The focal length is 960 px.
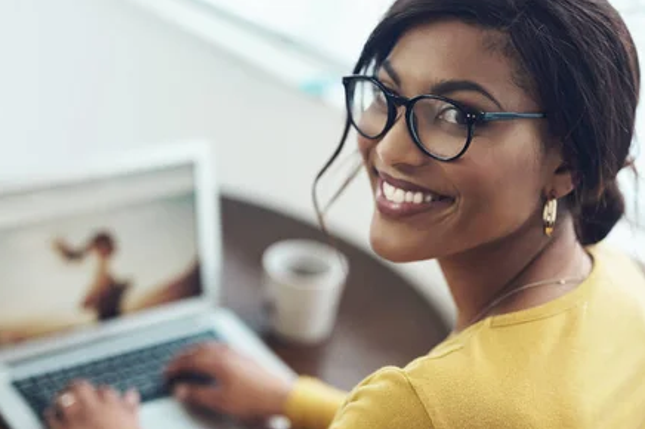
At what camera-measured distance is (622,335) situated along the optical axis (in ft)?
2.98

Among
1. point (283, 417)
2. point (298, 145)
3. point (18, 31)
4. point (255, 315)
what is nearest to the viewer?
point (283, 417)

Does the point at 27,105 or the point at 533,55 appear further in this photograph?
the point at 27,105

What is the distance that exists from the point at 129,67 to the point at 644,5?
47.7 inches

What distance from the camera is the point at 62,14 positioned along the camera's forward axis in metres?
2.24

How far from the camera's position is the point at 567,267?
0.92m

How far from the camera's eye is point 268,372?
45.5 inches

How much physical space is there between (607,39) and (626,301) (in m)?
0.28

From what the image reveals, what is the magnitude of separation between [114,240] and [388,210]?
460 mm

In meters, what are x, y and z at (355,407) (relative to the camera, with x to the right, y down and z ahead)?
(0.03, 0.16, 0.80)

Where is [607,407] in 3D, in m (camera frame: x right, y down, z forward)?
(0.25, 0.17, 0.85)

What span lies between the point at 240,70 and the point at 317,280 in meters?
0.64

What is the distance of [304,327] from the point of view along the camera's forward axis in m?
1.27

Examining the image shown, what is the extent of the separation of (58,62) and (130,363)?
1.30 meters

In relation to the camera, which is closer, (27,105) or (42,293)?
(42,293)

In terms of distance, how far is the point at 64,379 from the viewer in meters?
1.15

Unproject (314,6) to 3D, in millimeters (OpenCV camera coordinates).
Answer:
(-15, -380, 1746)

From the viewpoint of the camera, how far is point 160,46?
78.3 inches

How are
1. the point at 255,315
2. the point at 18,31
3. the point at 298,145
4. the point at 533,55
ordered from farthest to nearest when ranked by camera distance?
1. the point at 18,31
2. the point at 298,145
3. the point at 255,315
4. the point at 533,55

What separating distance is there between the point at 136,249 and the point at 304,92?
0.53 meters

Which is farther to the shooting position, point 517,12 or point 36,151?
point 36,151

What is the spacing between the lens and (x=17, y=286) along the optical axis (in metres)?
1.14

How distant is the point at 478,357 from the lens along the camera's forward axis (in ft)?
2.62
